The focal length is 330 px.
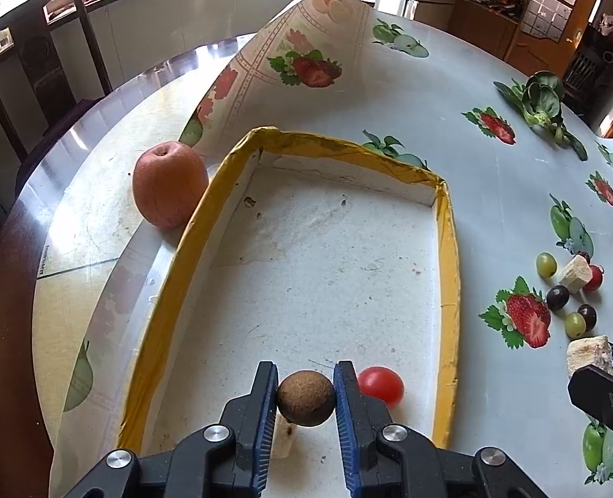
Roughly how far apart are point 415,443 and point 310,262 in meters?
0.20

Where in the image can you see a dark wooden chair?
(30, 57)

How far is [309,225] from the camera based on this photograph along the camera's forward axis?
28.2cm

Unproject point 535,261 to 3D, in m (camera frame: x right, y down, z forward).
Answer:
(0.249, 0.006, 0.291)

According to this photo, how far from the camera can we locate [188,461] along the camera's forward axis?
0.06 metres

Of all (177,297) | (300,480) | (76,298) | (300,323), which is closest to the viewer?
(300,480)

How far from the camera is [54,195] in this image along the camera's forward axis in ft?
1.11

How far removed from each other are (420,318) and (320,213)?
0.13 meters

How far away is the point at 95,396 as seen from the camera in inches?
6.76

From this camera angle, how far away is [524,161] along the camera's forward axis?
13.96 inches

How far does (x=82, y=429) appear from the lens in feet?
0.49

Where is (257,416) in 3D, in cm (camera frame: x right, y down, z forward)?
(-1.4, 4.7, 8.2)

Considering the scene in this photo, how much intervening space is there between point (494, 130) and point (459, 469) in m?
0.43

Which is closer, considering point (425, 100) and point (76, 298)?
point (76, 298)

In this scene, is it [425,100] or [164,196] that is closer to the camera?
[164,196]

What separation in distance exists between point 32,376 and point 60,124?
861mm

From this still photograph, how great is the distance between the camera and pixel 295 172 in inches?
12.31

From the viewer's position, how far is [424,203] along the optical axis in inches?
12.08
